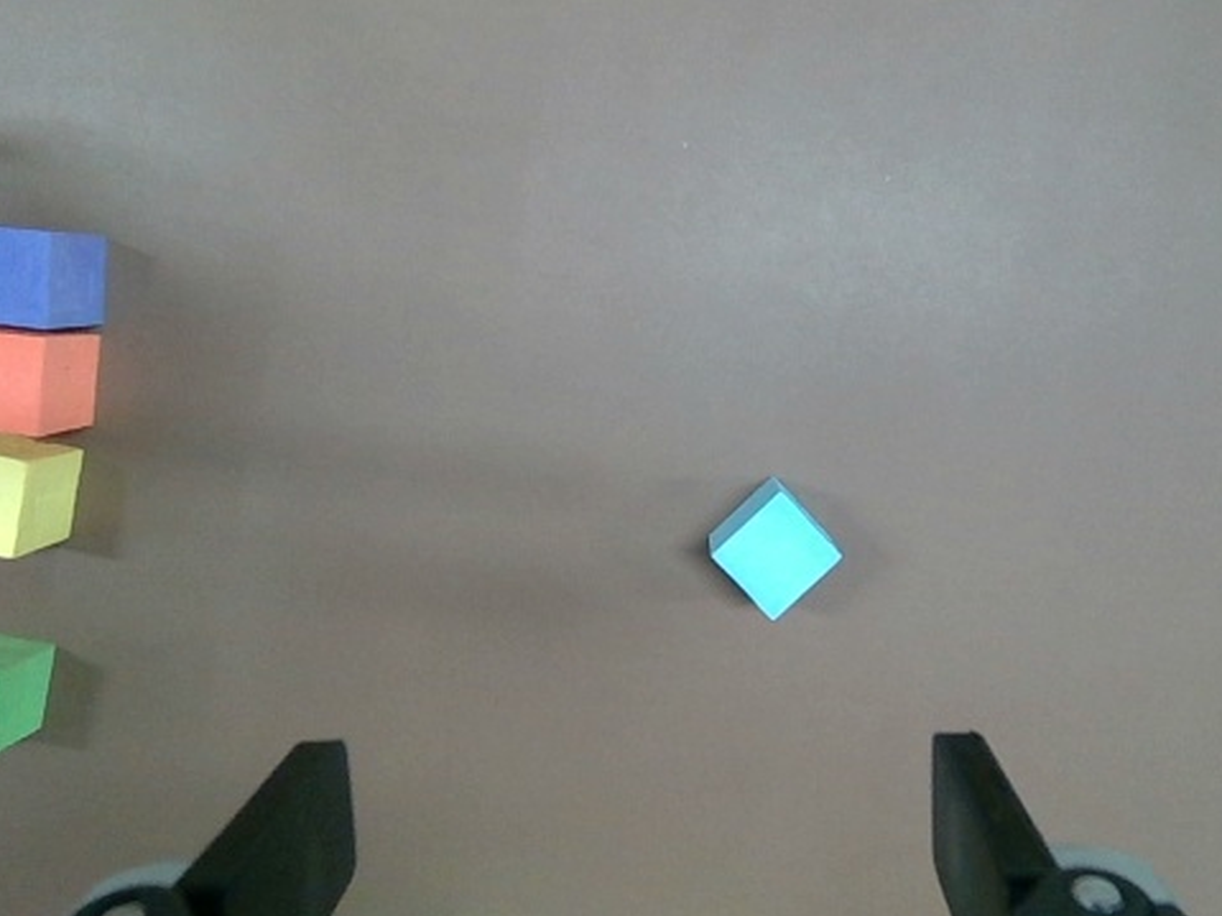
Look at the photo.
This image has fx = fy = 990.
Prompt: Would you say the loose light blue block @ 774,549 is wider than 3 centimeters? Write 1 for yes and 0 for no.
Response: 1

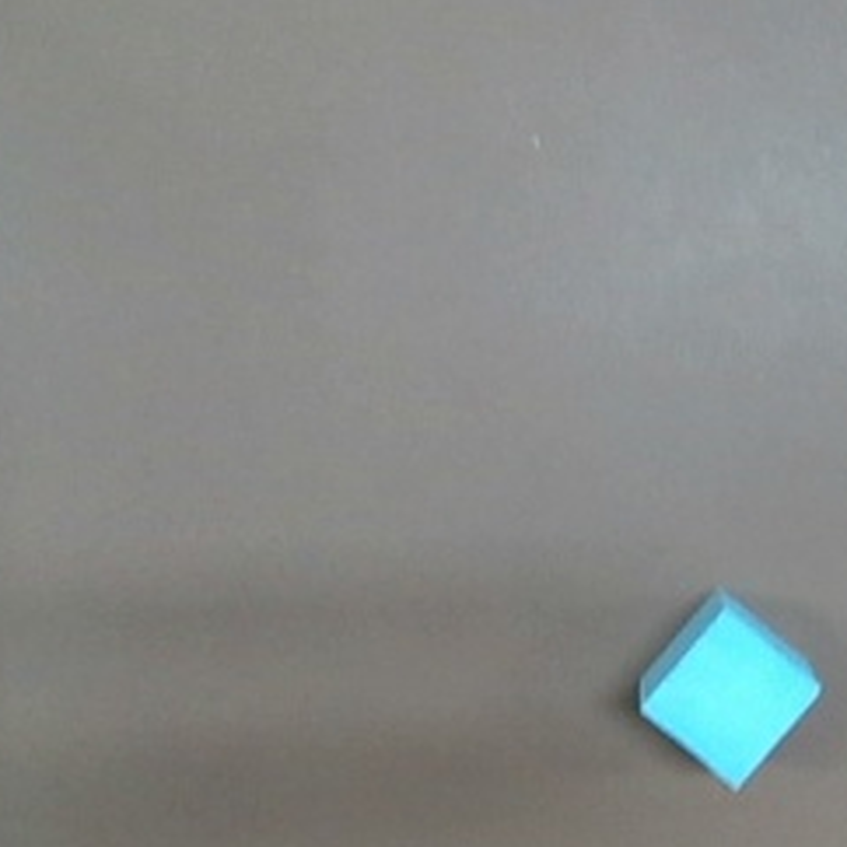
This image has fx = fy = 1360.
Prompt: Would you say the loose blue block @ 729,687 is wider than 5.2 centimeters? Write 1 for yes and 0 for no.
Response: 1

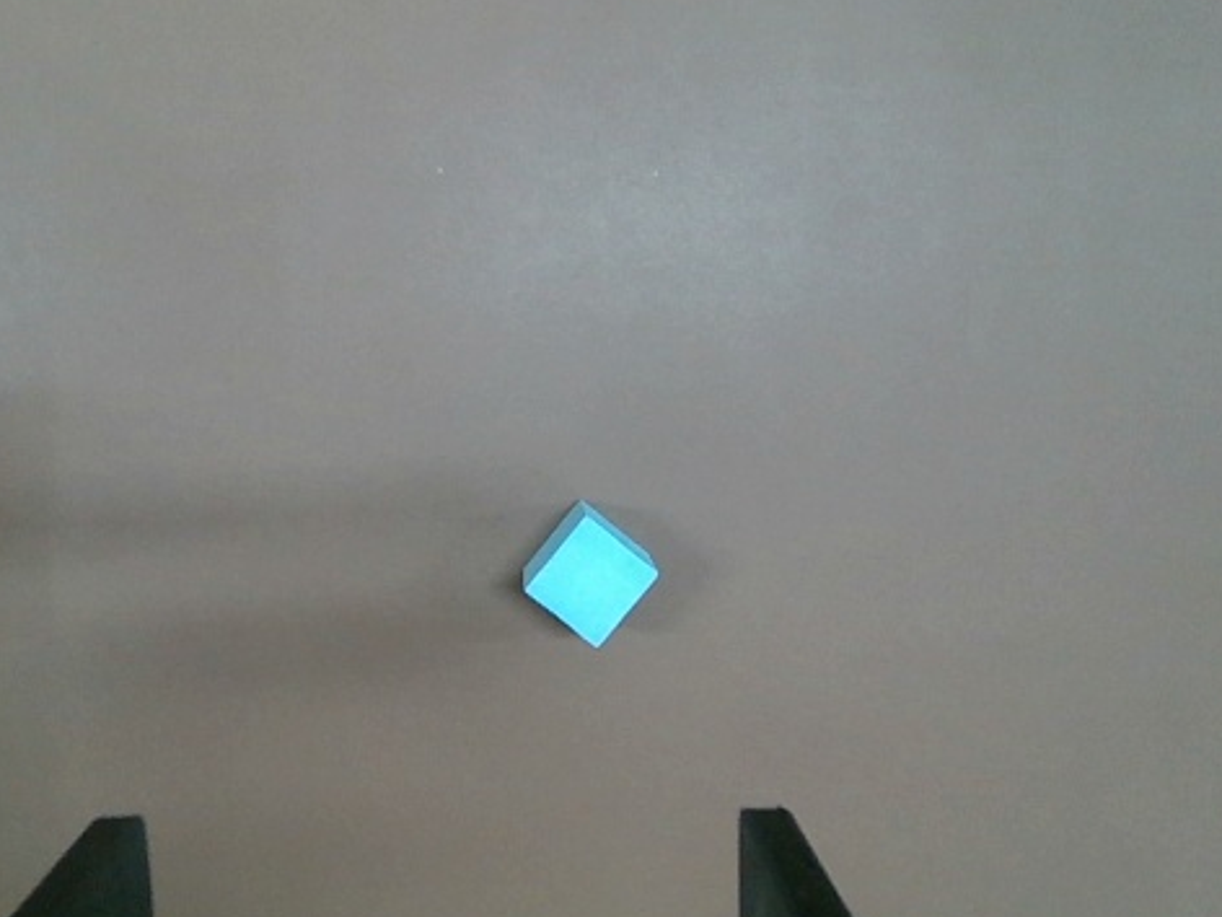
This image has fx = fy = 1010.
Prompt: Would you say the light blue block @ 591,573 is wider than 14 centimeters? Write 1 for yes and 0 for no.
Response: 0

